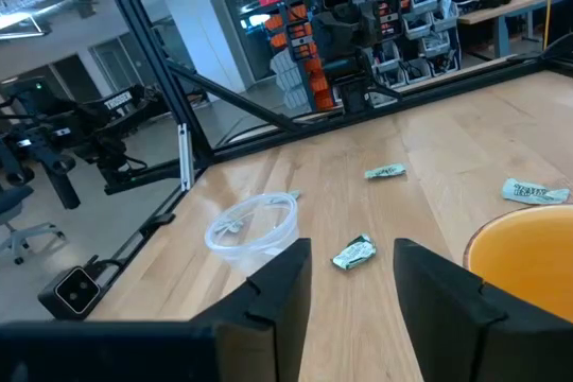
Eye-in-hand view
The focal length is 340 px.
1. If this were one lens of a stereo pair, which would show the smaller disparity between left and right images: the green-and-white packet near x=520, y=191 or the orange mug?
the green-and-white packet
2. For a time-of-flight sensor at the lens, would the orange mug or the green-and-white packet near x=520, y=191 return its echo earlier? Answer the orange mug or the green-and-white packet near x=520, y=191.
the orange mug
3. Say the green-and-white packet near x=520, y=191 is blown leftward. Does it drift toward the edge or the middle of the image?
the middle
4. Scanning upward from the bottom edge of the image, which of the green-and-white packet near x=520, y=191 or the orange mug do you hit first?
the orange mug
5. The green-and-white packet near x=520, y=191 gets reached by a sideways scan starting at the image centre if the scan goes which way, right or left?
right
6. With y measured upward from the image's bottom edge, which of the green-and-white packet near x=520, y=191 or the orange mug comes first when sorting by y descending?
the green-and-white packet
